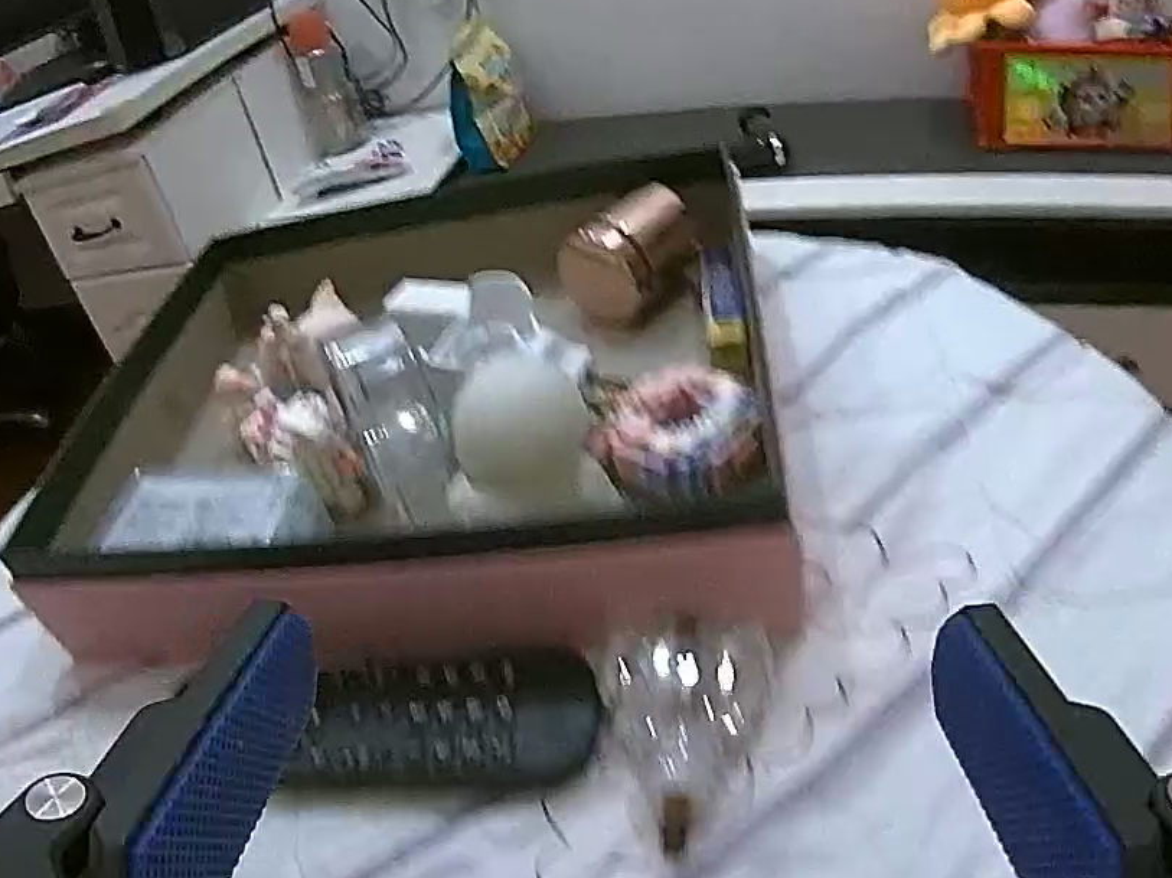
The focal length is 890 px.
Which would need the larger protective sleeve, the rose-gold jar or the red box @ x=1112, y=97?
the red box
If the ratio of the length of the rose-gold jar to the length of the red box @ x=1112, y=97 were reported as less than 1, would that be an error?
no
Would lifting the red box @ x=1112, y=97 straight up in the picture leave it on the right side of the image?
yes
